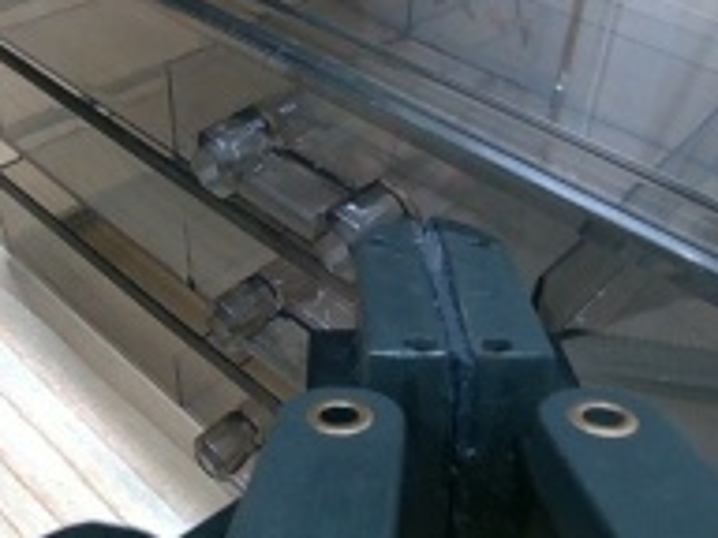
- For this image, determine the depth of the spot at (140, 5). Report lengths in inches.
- 4.6 in
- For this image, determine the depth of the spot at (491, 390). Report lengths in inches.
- 3.0 in
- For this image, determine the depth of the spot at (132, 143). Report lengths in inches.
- 5.9 in
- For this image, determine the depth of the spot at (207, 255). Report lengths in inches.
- 5.8 in
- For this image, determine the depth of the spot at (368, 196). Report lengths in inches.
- 4.0 in
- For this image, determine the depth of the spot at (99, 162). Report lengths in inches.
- 6.5 in
